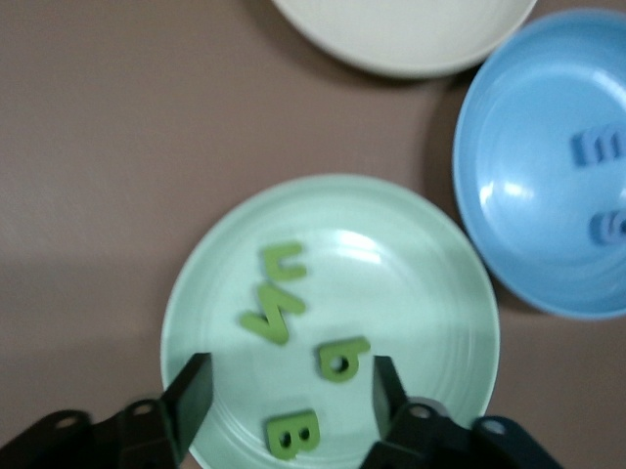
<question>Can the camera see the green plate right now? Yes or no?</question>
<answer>Yes.</answer>
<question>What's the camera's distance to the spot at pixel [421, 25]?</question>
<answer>The distance between the lens and the spot at pixel [421, 25] is 24.0 cm.</answer>
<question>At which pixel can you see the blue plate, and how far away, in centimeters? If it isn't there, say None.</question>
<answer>[510, 185], 24.7 cm</answer>
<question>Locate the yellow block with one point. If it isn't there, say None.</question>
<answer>None</answer>
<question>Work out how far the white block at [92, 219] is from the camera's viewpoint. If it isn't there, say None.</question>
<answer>None</answer>
